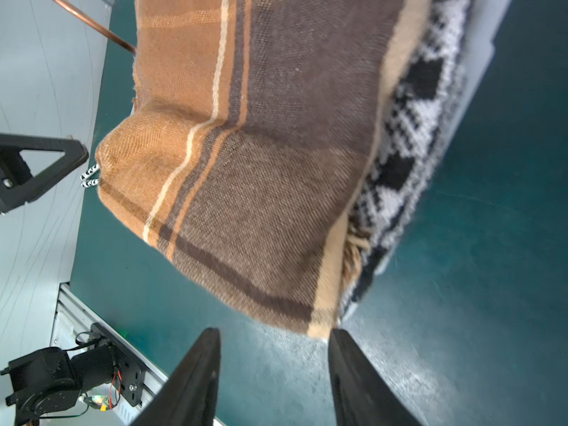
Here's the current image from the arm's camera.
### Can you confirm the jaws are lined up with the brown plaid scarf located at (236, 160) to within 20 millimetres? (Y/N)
N

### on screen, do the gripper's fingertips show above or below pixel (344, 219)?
Below

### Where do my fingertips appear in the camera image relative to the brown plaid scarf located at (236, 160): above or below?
Below

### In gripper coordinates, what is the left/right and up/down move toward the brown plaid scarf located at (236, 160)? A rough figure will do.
Left 18 millimetres, up 44 millimetres

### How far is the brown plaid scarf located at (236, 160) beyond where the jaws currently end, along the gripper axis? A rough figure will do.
Around 97 millimetres

